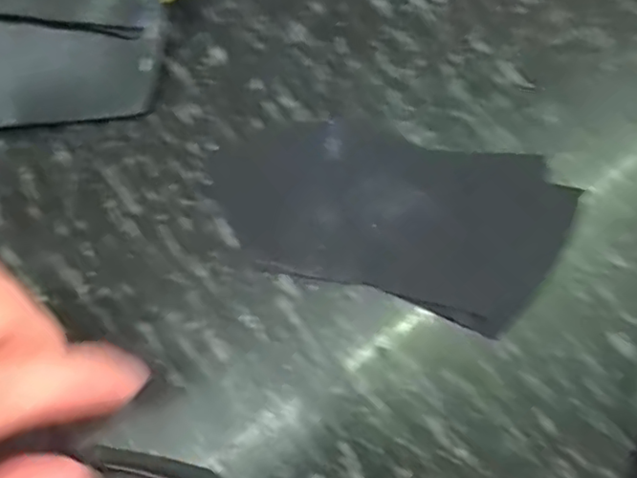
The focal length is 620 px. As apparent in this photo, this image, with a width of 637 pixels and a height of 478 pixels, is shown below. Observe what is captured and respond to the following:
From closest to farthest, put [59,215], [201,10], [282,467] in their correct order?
[282,467] → [59,215] → [201,10]

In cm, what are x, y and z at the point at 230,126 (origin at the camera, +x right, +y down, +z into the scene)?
(-3.6, -4.6, 25.4)

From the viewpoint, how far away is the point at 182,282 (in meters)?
0.235

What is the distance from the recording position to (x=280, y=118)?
0.255 m

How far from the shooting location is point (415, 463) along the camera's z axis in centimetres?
21.4

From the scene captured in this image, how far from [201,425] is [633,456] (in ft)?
0.495

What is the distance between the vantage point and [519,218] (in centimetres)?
24.2

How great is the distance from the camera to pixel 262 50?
264mm

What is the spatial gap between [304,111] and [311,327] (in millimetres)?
89

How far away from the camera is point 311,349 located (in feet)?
0.743

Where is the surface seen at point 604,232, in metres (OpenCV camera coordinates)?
(0.110, -0.002, 0.238)

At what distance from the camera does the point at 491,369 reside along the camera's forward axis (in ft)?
0.733

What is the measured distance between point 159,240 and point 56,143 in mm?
61

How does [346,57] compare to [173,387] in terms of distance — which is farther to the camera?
[346,57]

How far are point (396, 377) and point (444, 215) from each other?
66 millimetres

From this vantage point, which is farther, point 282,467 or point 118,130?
point 118,130

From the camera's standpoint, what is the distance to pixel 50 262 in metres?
0.238

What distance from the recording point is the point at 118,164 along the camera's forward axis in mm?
249

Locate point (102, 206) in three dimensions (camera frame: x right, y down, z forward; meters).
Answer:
(-0.085, -0.013, 0.245)

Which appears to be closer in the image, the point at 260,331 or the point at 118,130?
the point at 260,331

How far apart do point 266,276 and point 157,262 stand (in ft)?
0.139

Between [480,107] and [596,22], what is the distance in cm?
6.7

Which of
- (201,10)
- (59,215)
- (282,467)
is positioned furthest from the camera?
(201,10)
